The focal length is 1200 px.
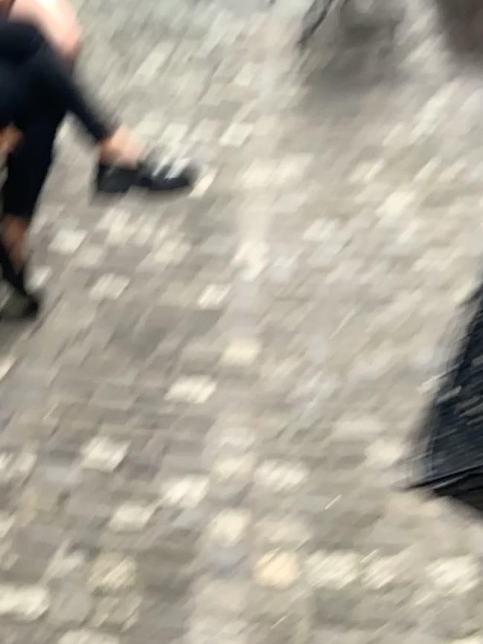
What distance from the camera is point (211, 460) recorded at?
2.54 m

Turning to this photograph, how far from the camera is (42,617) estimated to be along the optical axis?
2.05 meters

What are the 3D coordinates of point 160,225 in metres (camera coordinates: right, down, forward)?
(-0.25, -0.29, 3.72)

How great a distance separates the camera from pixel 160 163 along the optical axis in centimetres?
310

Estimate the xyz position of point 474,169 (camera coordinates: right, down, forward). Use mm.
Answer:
(790, -514, 4220)

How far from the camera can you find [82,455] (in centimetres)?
252

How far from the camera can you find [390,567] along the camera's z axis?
7.31ft

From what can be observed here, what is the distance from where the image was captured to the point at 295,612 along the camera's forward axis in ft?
6.91

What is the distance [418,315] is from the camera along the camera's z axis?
3.24 meters

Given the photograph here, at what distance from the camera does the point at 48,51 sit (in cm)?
305

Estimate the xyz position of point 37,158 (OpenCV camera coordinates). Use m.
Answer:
(-0.51, -0.41, 3.04)

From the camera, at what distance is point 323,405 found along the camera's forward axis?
9.11ft
